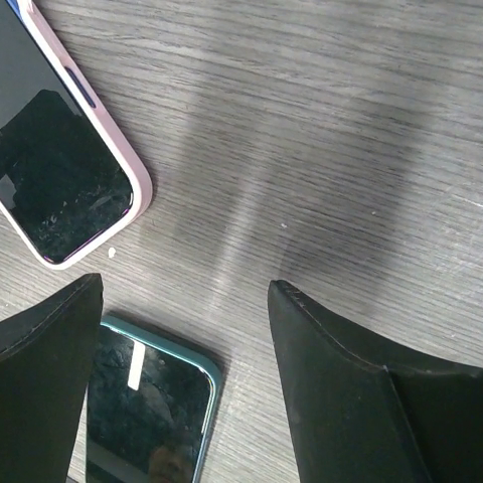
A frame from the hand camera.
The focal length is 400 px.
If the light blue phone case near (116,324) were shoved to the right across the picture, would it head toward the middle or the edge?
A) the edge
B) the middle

B)

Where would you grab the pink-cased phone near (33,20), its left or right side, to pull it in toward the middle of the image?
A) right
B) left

A)

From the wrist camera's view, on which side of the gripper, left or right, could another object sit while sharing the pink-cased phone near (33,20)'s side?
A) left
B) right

A)

